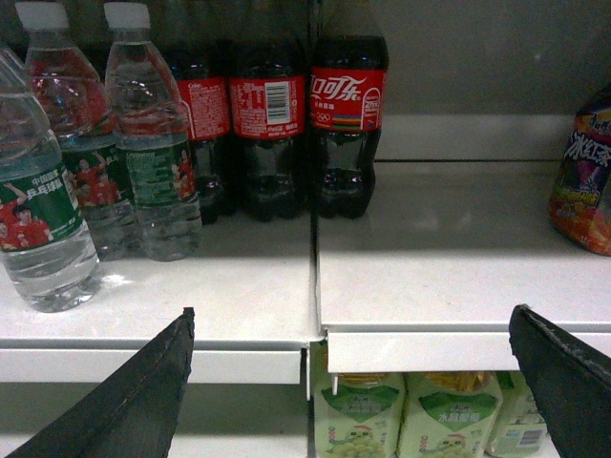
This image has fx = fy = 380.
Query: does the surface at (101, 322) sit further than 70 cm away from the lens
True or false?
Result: False
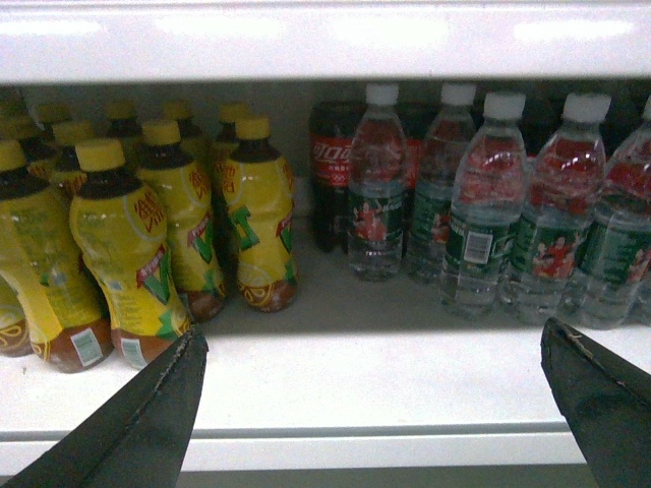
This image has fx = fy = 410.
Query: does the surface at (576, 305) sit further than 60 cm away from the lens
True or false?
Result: False
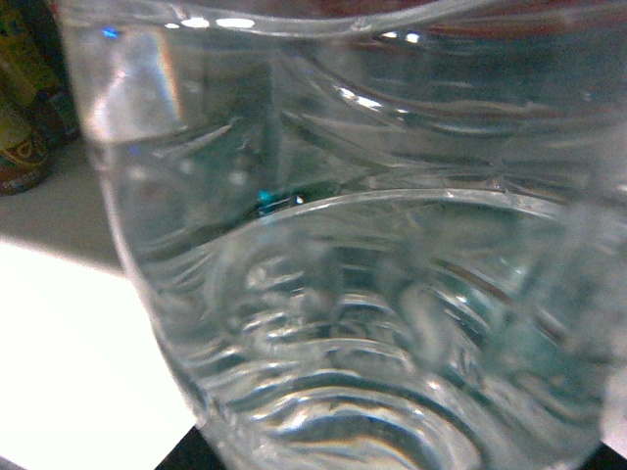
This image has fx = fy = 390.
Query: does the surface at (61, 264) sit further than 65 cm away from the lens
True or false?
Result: False
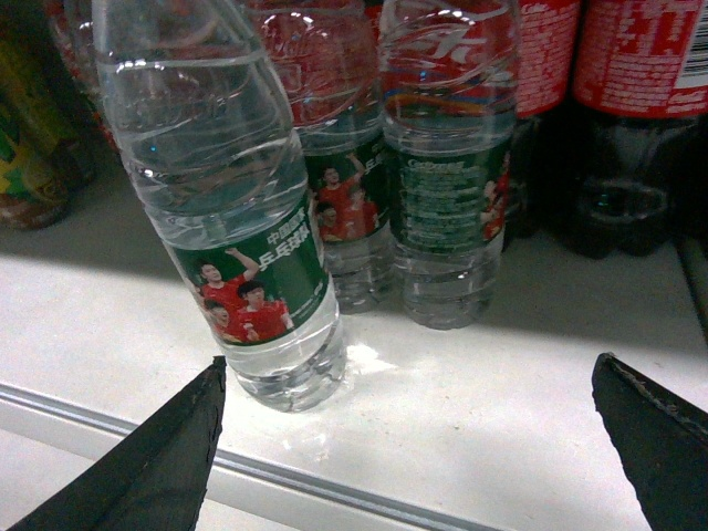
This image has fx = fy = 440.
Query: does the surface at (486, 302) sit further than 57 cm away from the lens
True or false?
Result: False
